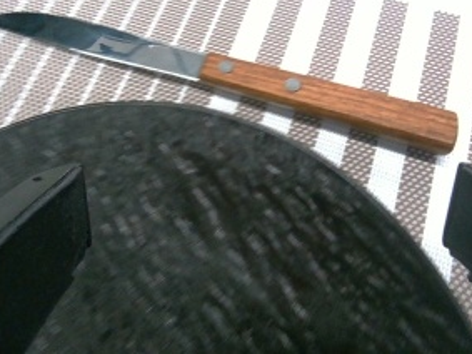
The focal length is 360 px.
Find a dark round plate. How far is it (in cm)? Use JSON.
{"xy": [212, 254], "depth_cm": 11.4}
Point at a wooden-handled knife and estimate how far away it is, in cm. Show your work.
Pixel: (237, 79)
Endpoints: (12, 12), (455, 135)
Apparent span = √((455 − 12)² + (135 − 12)²) = 460 px
Actual span ≈ 19.4 cm
Distance = focal length × actual span / apparent span = 360 × 19.4 / 460 = 15.2 cm
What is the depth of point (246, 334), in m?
0.106
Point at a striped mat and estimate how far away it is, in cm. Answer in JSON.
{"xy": [412, 29], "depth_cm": 15.7}
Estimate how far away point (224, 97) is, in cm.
14.8
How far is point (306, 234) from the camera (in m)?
0.112
